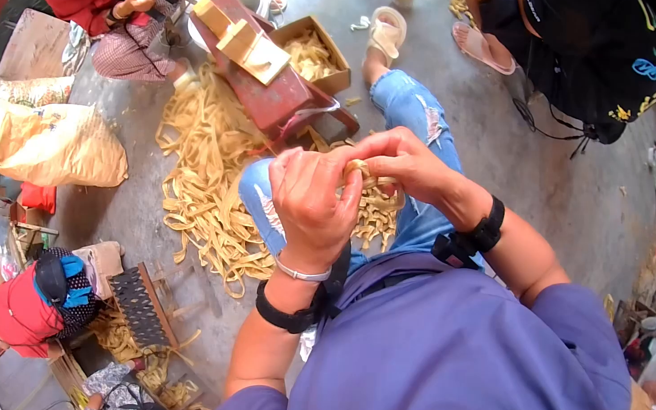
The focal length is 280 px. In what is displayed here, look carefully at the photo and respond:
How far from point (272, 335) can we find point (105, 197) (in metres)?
1.437

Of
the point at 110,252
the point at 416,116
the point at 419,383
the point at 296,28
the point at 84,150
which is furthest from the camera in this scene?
the point at 110,252

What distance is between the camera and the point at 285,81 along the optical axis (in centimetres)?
47.6

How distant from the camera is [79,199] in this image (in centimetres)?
120.0

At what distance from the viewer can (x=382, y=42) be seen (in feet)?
2.348

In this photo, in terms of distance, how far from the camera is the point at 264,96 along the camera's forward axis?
48.1 cm

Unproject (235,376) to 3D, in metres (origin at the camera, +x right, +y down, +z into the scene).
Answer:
(-0.112, 0.218, 0.286)

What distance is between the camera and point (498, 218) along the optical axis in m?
0.280

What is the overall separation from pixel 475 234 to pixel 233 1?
64.8 cm

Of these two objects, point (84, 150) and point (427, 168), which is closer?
point (427, 168)

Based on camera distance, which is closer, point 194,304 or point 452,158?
point 452,158

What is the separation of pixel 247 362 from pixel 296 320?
91 mm

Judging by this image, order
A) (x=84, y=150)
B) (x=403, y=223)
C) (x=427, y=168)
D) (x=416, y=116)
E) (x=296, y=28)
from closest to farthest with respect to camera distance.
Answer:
(x=427, y=168) → (x=416, y=116) → (x=403, y=223) → (x=296, y=28) → (x=84, y=150)

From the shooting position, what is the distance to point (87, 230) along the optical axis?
1216 millimetres

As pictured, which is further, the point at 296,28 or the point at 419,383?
the point at 296,28

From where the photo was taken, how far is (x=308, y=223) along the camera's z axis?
0.748 feet

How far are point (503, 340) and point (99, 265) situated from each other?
4.433 ft

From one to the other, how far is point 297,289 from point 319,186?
4.44 inches

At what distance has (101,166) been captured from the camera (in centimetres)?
95.8

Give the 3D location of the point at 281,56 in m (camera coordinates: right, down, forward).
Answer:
(-0.080, -0.286, 0.467)

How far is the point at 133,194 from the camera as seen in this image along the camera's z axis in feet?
3.577

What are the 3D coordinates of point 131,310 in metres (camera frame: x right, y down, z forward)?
(-0.709, 0.384, 0.756)

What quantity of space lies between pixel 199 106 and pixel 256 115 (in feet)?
1.787
